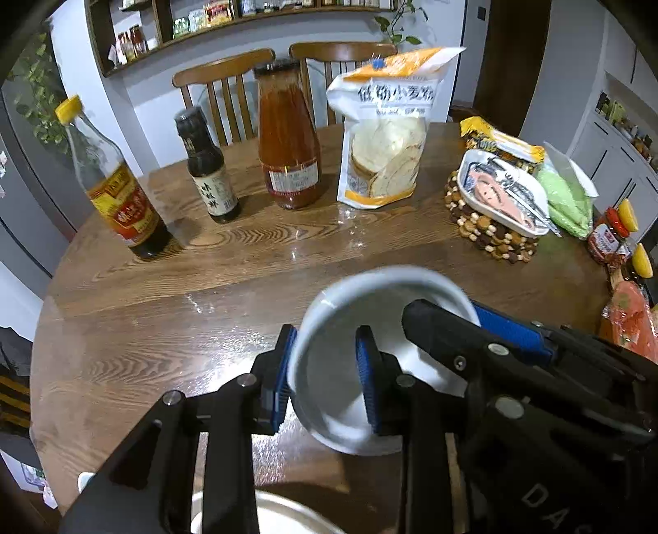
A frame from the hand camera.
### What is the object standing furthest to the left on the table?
It is a glass bottle of dark liquid with a yellow cap.

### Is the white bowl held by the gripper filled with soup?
No, the white bowl looks empty.

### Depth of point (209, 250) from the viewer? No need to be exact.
29 cm

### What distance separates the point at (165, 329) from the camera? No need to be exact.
23 cm

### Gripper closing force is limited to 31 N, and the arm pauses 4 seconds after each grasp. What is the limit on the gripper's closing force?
31 N.

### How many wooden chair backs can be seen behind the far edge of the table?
Two chair backs.

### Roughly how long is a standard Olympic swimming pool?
50 metres.

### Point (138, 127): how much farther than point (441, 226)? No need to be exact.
58 cm

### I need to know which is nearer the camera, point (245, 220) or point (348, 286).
point (348, 286)

